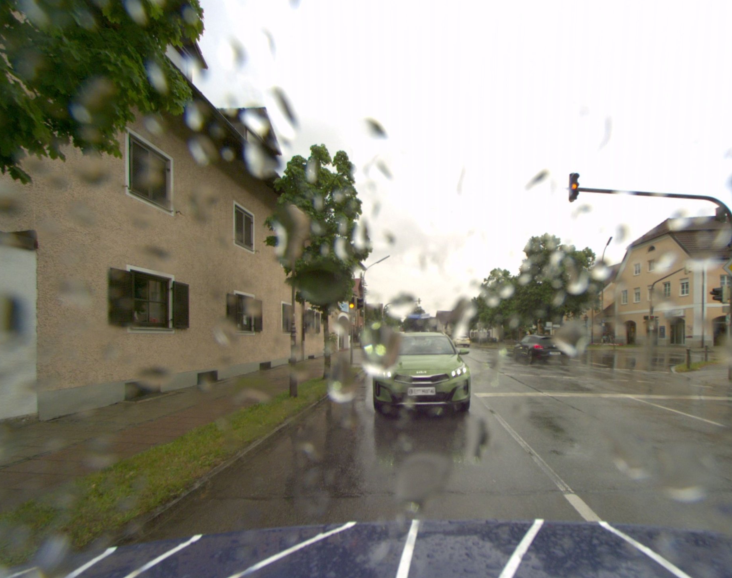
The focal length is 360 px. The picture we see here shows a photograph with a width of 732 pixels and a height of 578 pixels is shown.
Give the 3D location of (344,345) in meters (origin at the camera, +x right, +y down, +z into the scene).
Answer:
(-1.45, 4.39, 28.19)

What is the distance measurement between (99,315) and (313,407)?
4.39 metres

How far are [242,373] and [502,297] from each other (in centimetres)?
5286

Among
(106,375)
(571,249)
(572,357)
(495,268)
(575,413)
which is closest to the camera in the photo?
(575,413)

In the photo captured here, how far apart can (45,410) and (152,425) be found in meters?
1.55

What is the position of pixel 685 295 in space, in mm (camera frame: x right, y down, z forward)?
(30243, 437, 30698)

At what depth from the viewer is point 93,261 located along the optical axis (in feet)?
25.7

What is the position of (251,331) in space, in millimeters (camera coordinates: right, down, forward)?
(-3924, 1577, 13489)

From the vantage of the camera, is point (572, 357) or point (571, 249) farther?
point (571, 249)

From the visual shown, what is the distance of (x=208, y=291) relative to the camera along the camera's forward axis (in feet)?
36.4

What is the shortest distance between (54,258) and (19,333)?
1.37 m

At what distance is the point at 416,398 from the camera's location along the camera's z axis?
19.0 feet

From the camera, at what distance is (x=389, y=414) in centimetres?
598

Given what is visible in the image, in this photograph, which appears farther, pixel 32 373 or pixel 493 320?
pixel 493 320

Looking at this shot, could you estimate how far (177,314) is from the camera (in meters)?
9.81

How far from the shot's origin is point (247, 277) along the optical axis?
44.2ft

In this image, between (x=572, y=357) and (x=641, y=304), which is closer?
(x=572, y=357)

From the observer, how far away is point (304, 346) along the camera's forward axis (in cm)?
1811

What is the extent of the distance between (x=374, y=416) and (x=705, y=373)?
1480 centimetres

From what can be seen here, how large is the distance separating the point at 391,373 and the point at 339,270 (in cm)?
427

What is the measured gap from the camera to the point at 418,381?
5.93 metres

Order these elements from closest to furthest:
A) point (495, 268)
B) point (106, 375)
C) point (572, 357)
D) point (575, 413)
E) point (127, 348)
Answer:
point (575, 413) < point (106, 375) < point (127, 348) < point (572, 357) < point (495, 268)

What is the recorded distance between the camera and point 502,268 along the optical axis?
239 ft
